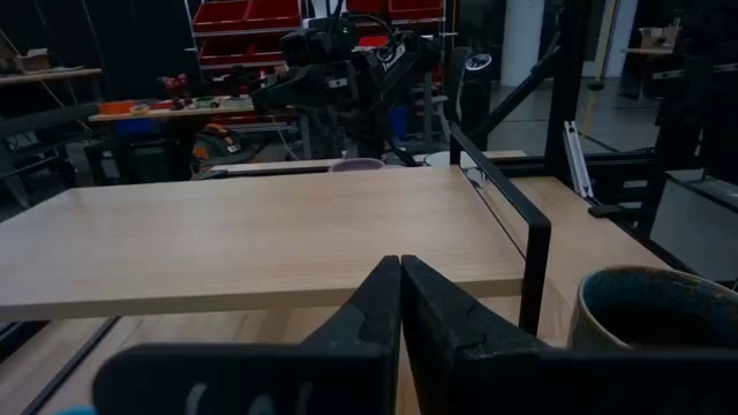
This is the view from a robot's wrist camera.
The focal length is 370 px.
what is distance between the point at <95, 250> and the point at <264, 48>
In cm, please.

Close to 381.4 centimetres.

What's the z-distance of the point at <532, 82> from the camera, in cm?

Maybe 66.1 centimetres.

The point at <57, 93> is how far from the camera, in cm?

Depth: 329.0 centimetres.

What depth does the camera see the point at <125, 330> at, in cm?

About 37.9 centimetres.

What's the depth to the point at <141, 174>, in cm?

273.1 centimetres from the camera.

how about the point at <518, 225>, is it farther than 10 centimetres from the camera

Yes.

